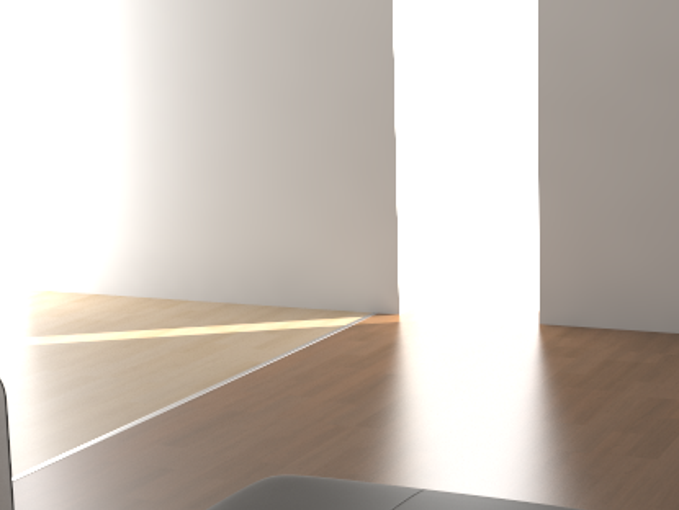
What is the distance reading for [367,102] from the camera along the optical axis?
7062 millimetres

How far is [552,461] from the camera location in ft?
15.6

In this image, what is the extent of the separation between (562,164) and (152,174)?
221 centimetres

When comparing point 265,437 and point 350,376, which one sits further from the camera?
point 350,376

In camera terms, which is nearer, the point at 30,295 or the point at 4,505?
the point at 4,505

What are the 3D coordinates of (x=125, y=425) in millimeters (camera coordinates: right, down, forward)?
(-783, 625, 5249)

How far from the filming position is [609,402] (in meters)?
5.45

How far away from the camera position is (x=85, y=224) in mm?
7892

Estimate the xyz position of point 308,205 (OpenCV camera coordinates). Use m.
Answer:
(-0.16, -0.25, 7.29)

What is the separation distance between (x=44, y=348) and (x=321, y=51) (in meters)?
1.98

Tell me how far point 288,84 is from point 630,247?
185 centimetres

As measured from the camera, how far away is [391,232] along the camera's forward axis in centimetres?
712

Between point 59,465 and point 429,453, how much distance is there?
4.05 ft

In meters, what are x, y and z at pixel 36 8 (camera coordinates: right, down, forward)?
(-1.65, -1.34, 7.81)

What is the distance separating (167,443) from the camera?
5016 millimetres

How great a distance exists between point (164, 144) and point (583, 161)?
2224mm

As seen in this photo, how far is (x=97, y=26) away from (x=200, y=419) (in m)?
3.06

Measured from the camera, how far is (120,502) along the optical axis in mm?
4393

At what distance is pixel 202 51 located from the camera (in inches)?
292

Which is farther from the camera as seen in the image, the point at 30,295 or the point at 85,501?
the point at 30,295

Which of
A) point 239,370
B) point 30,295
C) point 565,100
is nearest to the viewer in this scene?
point 239,370

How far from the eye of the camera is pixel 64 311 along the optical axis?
746cm

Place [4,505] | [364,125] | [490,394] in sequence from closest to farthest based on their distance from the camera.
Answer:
1. [4,505]
2. [490,394]
3. [364,125]
